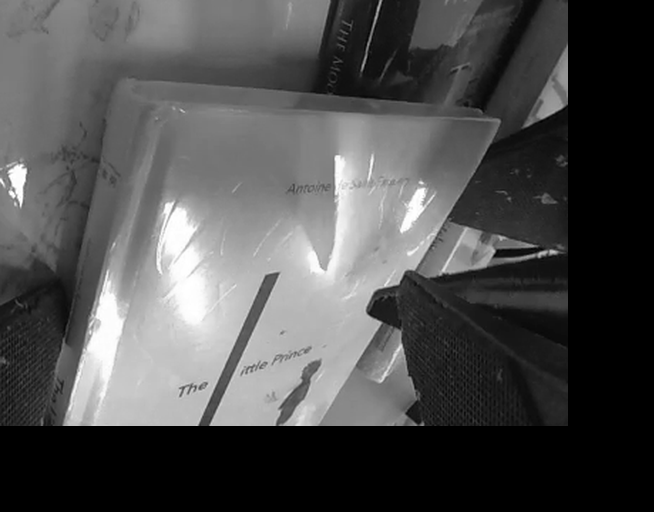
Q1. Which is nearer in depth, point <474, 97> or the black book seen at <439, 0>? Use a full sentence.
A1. Of point <474, 97> and the black book seen at <439, 0>, the camera is closer to the black book seen at <439, 0>.

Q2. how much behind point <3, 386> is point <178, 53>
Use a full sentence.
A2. The distance from the camera to point <178, 53> exceeds that to point <3, 386> by 1.1 in.

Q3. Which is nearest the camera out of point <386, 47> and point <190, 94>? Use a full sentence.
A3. Point <386, 47> and point <190, 94> differ in depth, and the closer of them is point <190, 94>.

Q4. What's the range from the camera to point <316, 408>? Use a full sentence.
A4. The distance from the camera to point <316, 408> comes out to 10.4 in.

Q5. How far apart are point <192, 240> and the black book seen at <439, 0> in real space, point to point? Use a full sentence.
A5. From point <192, 240> to the black book seen at <439, 0> it is 4.3 in.

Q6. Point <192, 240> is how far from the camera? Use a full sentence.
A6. From the lens, point <192, 240> is about 5.4 in away.

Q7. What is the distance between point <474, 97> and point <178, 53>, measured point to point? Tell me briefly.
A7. Straight-line distance, point <474, 97> to point <178, 53>: 6.1 in.

